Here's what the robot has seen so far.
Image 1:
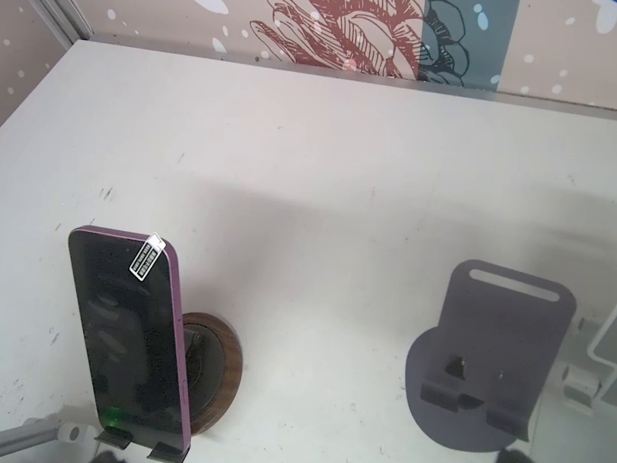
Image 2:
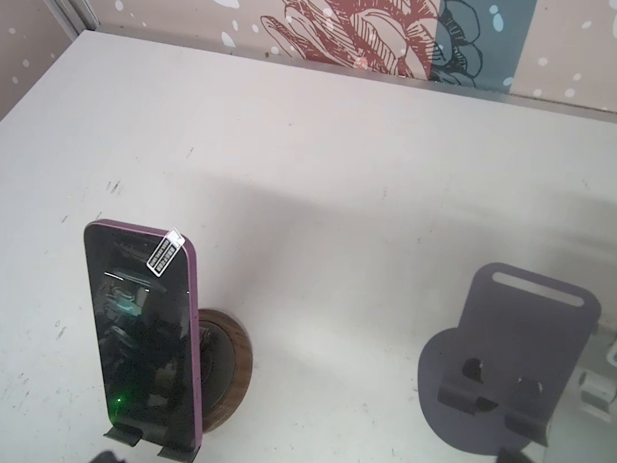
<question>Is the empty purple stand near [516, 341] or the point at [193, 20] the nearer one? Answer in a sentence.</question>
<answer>The empty purple stand near [516, 341] is closer to the camera.</answer>
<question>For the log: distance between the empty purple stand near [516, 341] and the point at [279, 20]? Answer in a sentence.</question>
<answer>I get 44 cm.</answer>
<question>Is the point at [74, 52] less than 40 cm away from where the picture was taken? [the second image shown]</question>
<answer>no</answer>
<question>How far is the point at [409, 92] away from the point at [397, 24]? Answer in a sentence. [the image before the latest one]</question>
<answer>I'd say 7 cm.</answer>
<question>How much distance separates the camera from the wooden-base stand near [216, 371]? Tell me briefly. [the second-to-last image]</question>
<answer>30 cm.</answer>
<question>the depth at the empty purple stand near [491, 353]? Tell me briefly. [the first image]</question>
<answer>About 21 cm.</answer>
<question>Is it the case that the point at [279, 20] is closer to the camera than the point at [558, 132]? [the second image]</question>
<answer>no</answer>
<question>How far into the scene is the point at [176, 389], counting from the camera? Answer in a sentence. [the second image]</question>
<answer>It's 24 cm away.</answer>
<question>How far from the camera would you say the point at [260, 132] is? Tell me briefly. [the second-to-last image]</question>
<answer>43 cm from the camera.</answer>
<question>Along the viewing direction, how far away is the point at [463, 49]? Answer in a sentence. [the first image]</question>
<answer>It's roughly 41 cm from the lens.</answer>
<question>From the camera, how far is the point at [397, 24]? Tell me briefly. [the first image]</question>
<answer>Approximately 43 cm.</answer>
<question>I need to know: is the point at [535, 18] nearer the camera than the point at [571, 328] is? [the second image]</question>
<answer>no</answer>
